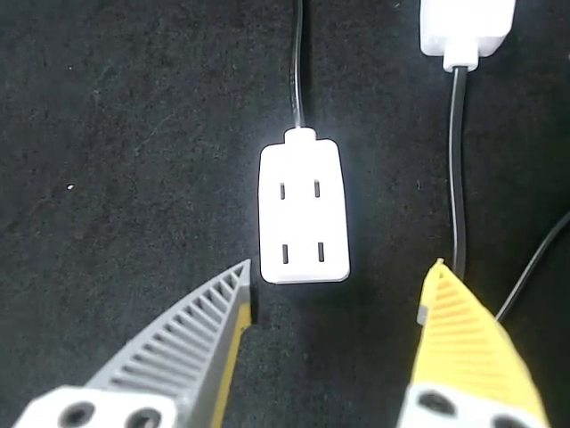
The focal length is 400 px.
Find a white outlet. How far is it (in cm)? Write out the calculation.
Location: (304, 238)
Opposite edges: (299, 128), (305, 282)
Size in pixels = sqrt((305 - 299)**2 + (282 - 128)**2) = 154 px
Physical size ~ 5.6 cm
Depth = focal length * physical size / size in pixels = 400 * 5.6 / 154 = 14.5 cm
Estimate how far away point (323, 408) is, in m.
0.142
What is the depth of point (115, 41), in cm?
17.6
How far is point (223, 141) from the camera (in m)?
0.162
